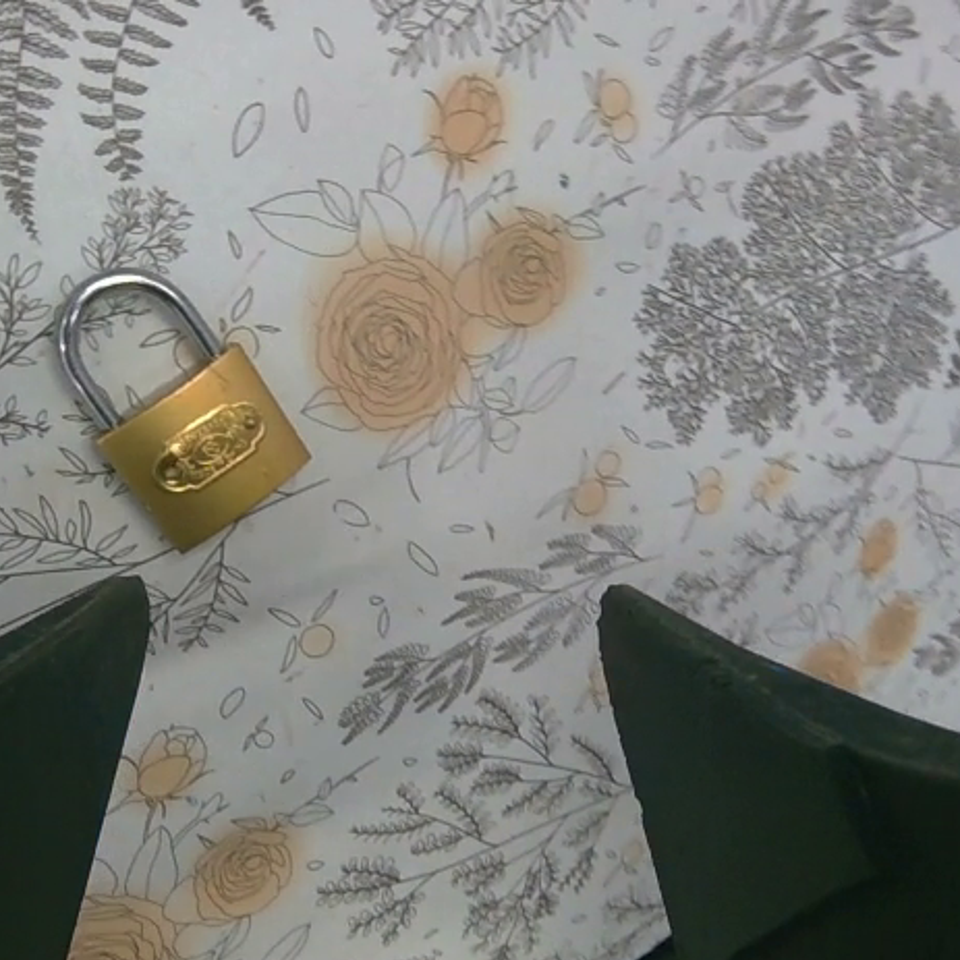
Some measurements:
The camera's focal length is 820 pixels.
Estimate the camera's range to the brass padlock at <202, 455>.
Close to 17.2 cm.

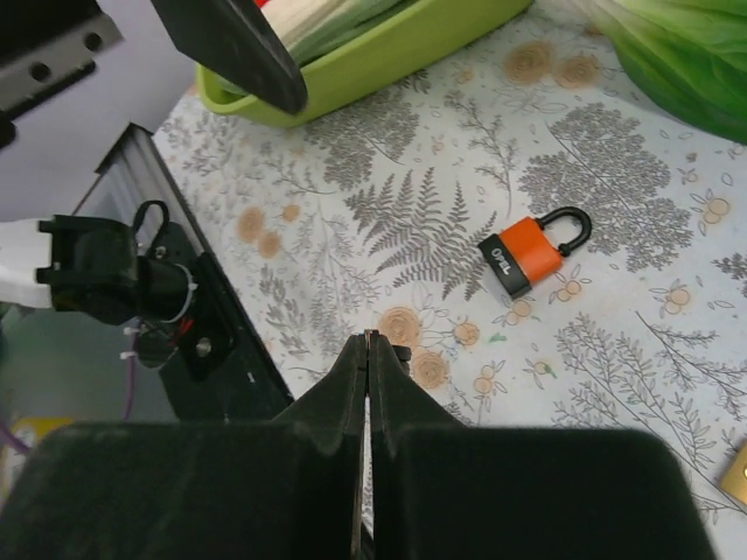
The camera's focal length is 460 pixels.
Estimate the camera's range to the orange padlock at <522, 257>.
Close to 30.8 cm.

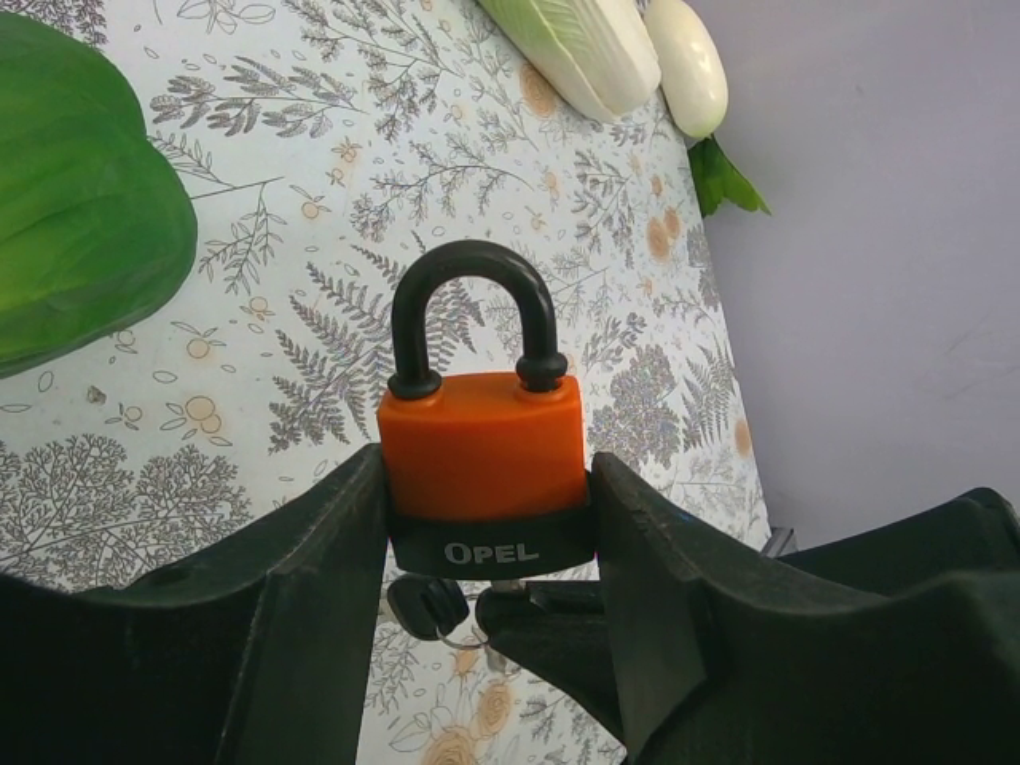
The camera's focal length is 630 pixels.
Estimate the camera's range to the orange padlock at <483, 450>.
Close to 12.3 cm.

